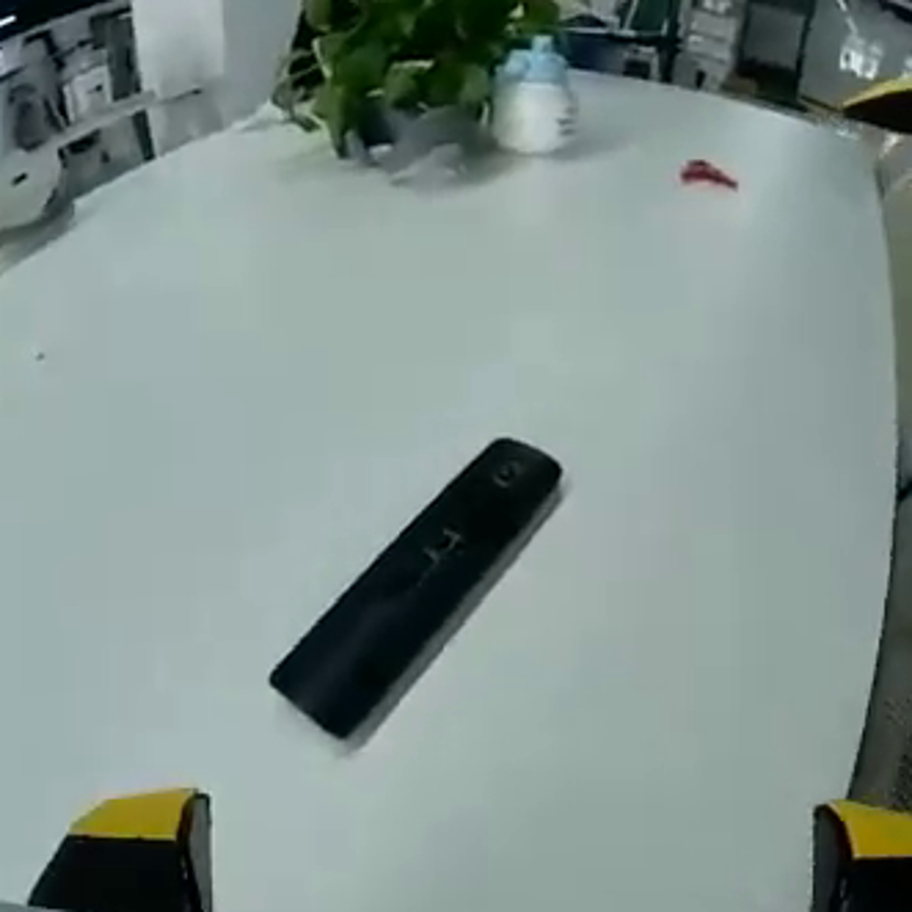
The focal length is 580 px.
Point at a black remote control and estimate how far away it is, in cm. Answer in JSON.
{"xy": [422, 585], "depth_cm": 21.5}
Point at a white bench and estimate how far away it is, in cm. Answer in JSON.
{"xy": [103, 497], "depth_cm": 25.4}
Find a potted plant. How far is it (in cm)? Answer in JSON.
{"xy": [411, 45], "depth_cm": 47.1}
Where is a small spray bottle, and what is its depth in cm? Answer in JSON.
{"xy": [535, 95], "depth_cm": 53.5}
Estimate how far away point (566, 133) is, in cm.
58.7
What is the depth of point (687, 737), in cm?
19.3
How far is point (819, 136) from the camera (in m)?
0.967
